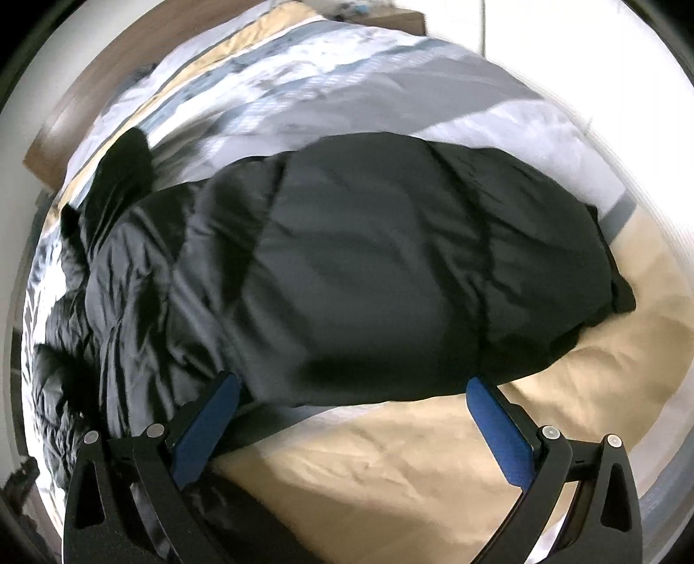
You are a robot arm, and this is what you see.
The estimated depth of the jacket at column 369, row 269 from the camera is 12.8 cm.
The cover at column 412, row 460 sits 14.0 cm from the camera.
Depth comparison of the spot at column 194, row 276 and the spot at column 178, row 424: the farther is the spot at column 194, row 276.
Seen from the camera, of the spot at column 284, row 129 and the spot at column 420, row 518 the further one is the spot at column 284, row 129.
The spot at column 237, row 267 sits 15.3 cm from the camera.
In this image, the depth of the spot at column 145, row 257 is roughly 18.7 cm.
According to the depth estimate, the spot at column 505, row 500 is 11.5 cm from the camera.
